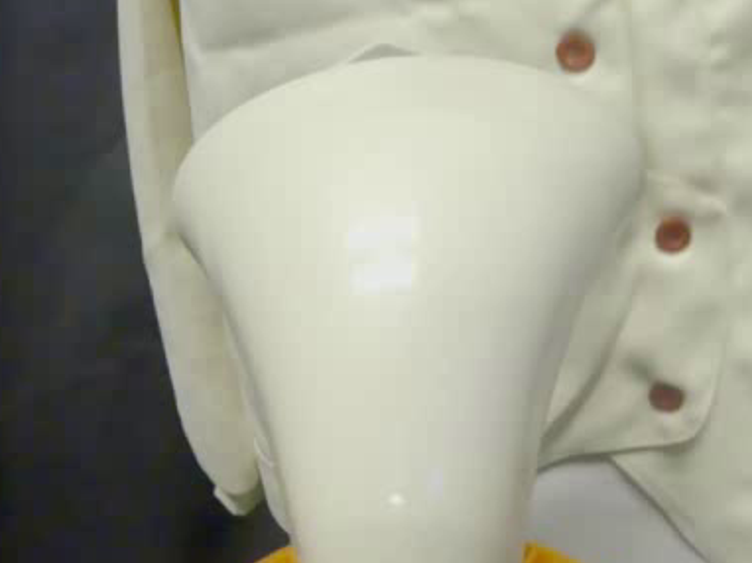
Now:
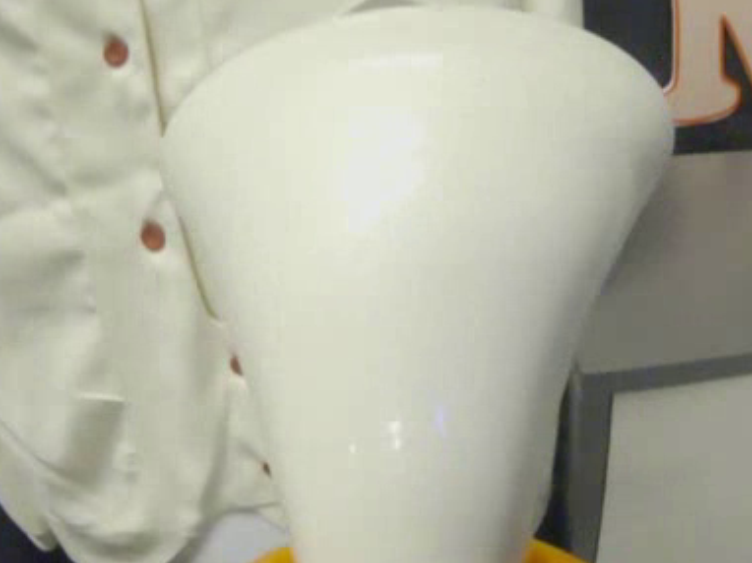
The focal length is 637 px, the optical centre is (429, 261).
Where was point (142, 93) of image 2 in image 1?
out of view
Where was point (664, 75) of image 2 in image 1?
out of view
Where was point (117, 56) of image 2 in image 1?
out of view
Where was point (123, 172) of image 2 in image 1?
out of view
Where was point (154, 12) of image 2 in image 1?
out of view
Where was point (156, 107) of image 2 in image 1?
out of view
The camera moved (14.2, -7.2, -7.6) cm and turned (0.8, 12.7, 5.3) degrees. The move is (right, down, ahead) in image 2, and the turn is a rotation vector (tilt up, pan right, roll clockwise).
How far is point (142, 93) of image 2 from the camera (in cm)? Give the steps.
Same point in image 1: out of view, so can't triangulate
Depth by eye ≈ 28.0 cm
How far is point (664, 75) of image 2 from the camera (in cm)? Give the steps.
Same point in image 1: out of view, so can't triangulate
Depth by eye ≈ 67.8 cm
